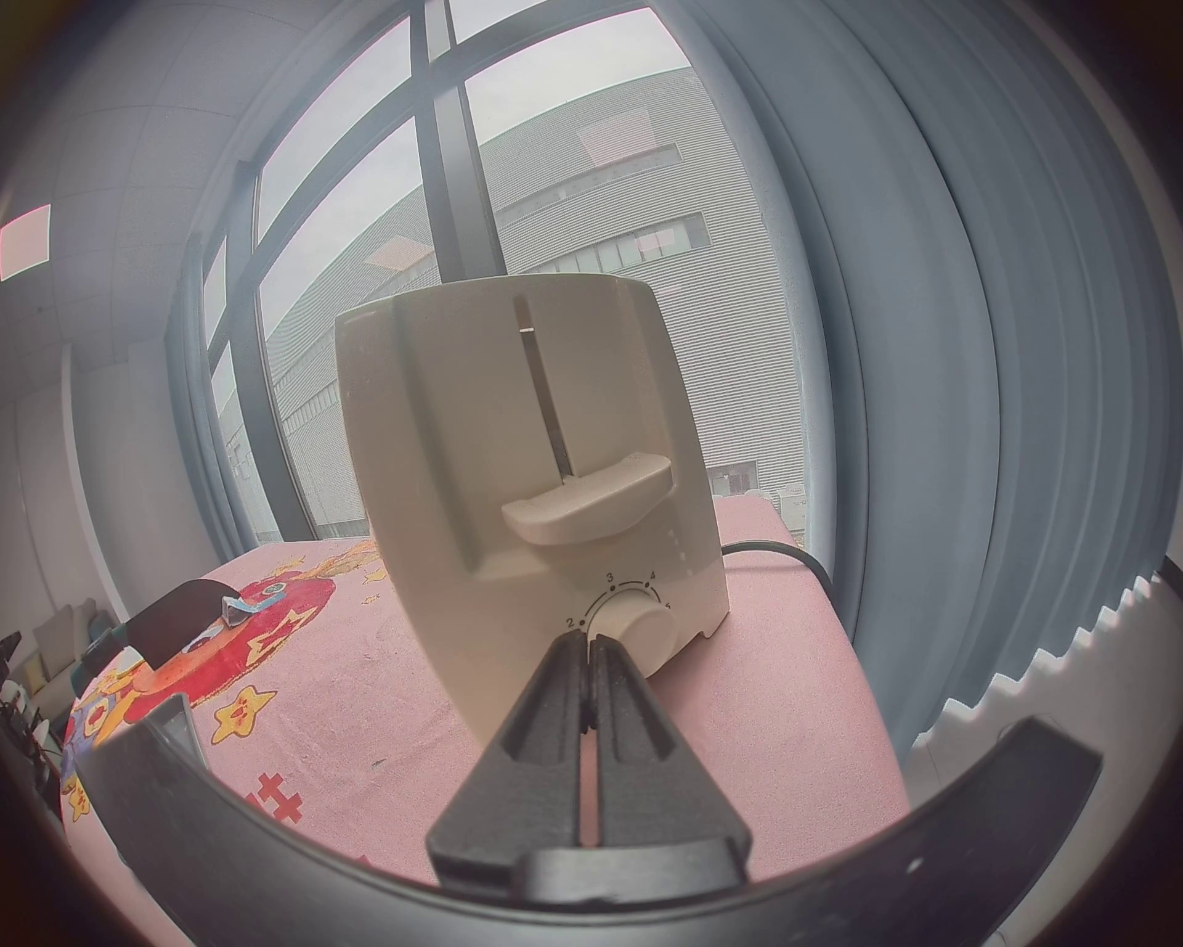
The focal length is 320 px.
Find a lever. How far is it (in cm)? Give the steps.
Location: (590, 496)
Opposite edges: (513, 532), (673, 477)
Size in the image = sqrt((673 - 513)^2 + (532 - 477)^2) = 169 px
Physical size ≈ 4.7 cm
Depth = focal length * physical size / size in the image = 320 * 4.7 / 169 = 8.9 cm
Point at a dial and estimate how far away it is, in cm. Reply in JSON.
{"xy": [628, 618], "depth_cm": 9.2}
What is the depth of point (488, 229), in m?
0.60
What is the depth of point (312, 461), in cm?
111.6
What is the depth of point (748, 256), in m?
0.47
